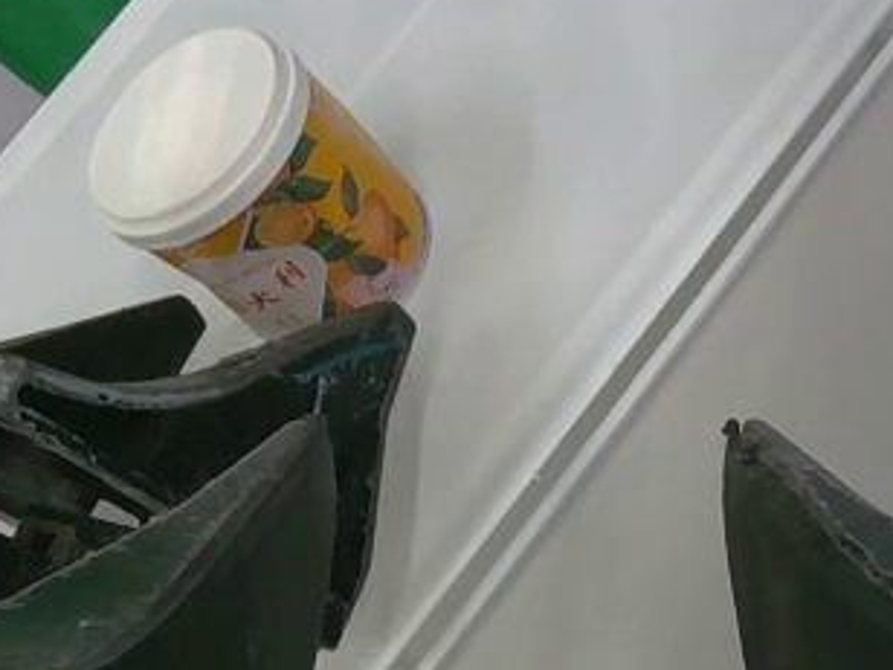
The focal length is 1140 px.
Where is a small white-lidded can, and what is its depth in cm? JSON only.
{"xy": [233, 169], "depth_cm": 27.2}
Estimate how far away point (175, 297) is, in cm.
34.0
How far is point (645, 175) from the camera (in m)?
0.30
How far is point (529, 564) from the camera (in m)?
0.28
